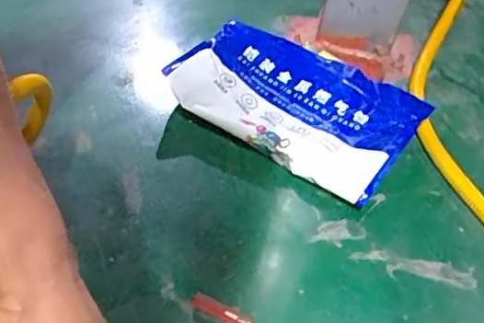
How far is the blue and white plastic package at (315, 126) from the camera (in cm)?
64.7
